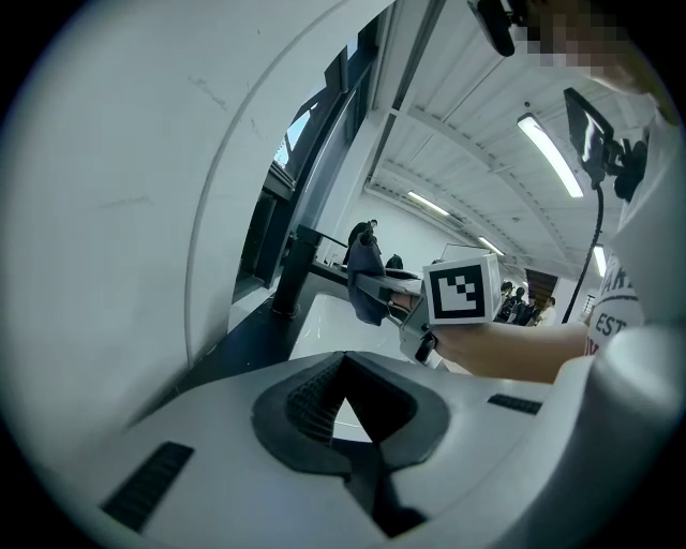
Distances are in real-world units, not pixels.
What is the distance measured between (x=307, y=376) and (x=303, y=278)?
242mm

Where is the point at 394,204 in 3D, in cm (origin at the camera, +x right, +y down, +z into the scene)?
(144.1, -191.1, 417.3)

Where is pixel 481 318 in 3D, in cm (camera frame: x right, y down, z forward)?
(13.7, 4.5, 12.8)

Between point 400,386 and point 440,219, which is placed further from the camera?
point 440,219

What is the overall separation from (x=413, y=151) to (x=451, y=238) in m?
3.037

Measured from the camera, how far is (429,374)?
66mm

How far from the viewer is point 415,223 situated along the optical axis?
431.1 cm

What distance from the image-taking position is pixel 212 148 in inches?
3.83

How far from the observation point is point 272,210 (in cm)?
95.4

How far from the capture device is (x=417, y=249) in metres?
4.409

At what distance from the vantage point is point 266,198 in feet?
3.036

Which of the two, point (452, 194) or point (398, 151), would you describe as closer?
point (398, 151)

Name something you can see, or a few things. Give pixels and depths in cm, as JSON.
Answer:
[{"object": "cloth", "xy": [366, 260], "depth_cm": 24.3}, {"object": "sink", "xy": [312, 322], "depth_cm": 38.7}, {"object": "faucet", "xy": [291, 272], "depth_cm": 29.5}]

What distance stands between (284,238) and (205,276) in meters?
0.908

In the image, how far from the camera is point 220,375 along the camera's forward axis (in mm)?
144

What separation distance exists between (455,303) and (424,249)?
489.0cm

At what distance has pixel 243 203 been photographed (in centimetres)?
17.9

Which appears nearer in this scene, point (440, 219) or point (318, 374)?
point (318, 374)
